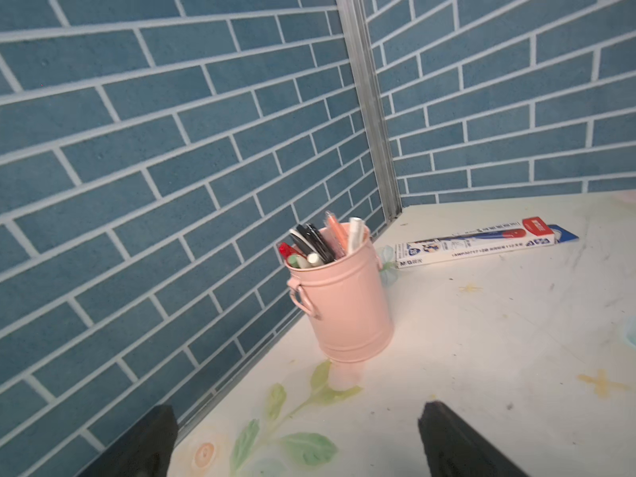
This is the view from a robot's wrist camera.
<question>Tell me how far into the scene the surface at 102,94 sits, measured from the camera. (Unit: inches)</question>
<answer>10.4 in</answer>
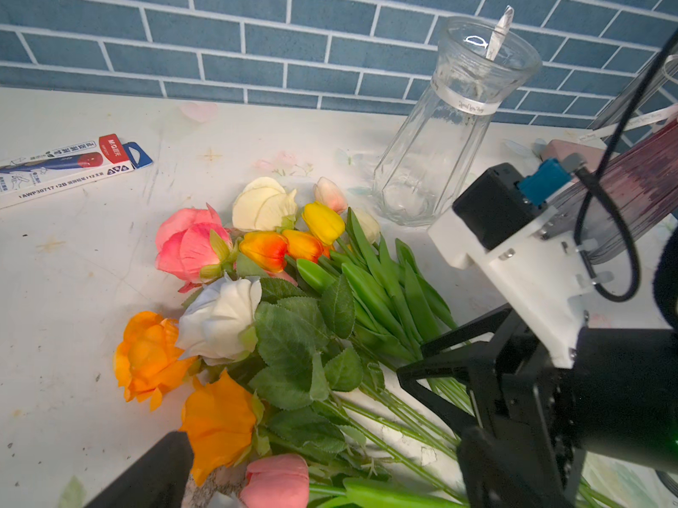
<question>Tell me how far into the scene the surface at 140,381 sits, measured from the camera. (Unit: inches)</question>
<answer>7.4 in</answer>
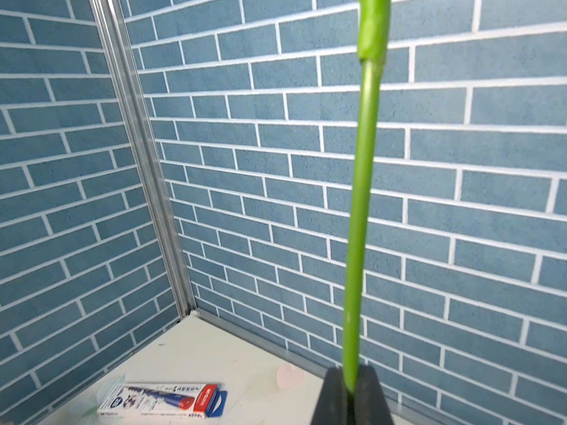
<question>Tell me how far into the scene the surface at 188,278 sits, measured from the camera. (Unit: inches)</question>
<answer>31.9 in</answer>
